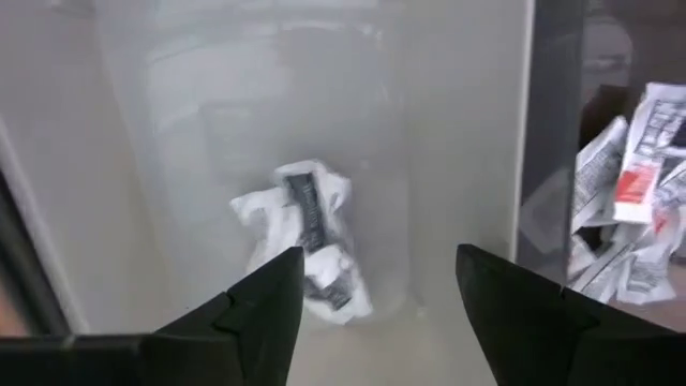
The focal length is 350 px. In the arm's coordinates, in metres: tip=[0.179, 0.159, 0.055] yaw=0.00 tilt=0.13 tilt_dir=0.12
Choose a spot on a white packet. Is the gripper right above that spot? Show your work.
White packet: at (660, 110)
Where the gripper would land: (351, 196)
Error right in the image: about 0.132 m
Error up in the image: about 0.040 m
Image right, in the arm's axes = (cos(yaw), sin(yaw)) = (cos(0.00), sin(0.00)) = (1.000, 0.000)
Image up, in the arm's axes = (-sin(yaw), cos(yaw)) = (0.000, 1.000)
Move = error right * image right + error up * image up = 0.132 * (1.000, 0.000) + 0.040 * (0.000, 1.000) = (0.132, 0.040) m
Target = tip + move = (0.179, 0.159) + (0.132, 0.040) = (0.311, 0.199) m
Distance to move = sqrt(0.132^2 + 0.040^2) = 0.138 m
Lined up (within 0.02 m)? 0.138 >= 0.02, so no
